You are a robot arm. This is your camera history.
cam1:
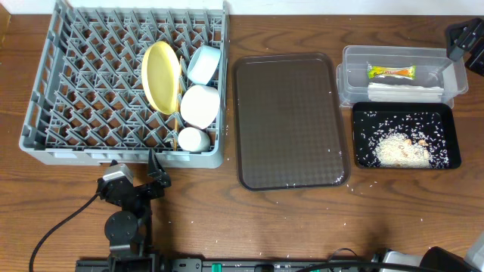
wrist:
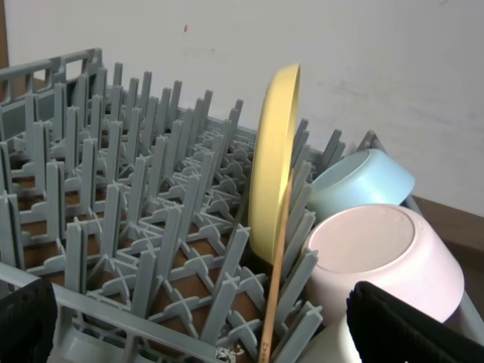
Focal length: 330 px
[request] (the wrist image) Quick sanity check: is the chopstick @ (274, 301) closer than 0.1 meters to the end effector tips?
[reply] no
